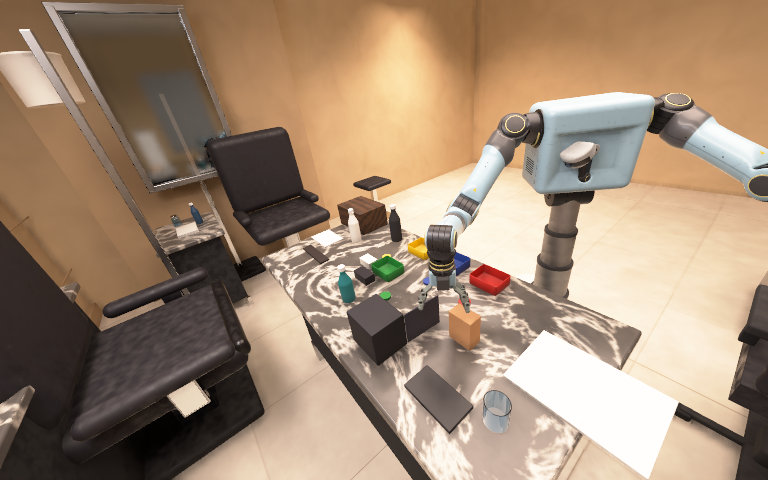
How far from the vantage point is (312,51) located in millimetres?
3066

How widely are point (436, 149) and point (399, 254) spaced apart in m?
3.799

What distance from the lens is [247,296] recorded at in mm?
2419

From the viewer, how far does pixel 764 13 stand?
2.438 meters

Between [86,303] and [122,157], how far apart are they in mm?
1417

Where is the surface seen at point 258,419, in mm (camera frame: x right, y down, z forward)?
(-699, 999, 1542)

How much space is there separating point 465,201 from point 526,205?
295.3 centimetres

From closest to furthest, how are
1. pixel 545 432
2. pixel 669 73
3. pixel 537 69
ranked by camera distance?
pixel 545 432, pixel 669 73, pixel 537 69

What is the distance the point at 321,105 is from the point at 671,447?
12.563ft

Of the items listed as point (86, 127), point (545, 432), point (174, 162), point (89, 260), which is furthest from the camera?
point (89, 260)

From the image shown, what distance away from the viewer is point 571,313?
904 mm

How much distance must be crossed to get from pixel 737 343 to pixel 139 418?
9.740 feet

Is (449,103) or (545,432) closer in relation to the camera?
(545,432)

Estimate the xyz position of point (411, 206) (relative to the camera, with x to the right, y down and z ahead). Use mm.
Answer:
(388, -473, 3908)

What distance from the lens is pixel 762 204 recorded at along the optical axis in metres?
2.754

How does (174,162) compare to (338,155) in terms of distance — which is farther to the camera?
(338,155)

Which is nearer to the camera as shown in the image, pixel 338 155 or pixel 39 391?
pixel 39 391

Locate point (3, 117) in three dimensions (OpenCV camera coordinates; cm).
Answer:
(-271.5, -87.4, 197.6)

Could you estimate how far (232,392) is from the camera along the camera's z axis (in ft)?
5.391

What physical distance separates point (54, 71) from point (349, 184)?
2.780 m

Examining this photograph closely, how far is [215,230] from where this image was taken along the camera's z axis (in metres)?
2.125

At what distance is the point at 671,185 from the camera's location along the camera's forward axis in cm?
333.1

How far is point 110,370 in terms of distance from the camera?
4.044ft
